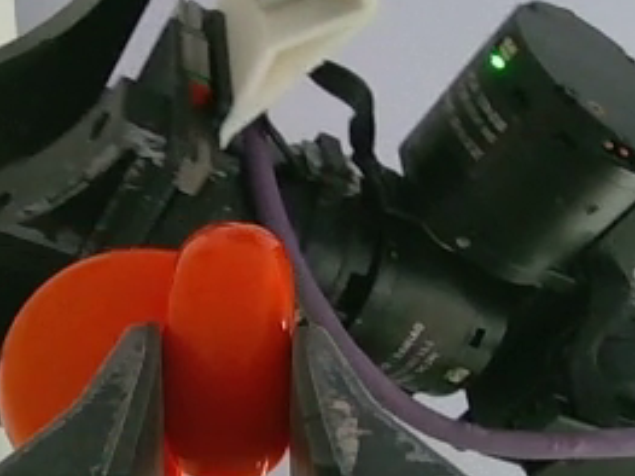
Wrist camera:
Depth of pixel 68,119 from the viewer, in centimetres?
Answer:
27.4 cm.
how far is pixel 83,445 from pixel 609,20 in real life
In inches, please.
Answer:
30.9 in.
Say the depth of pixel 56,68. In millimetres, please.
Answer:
262 mm.
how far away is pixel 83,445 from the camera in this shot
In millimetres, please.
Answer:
94 mm.
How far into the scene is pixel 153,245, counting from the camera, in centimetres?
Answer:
21.8 cm.
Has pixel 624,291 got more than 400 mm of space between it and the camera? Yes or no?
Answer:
No.
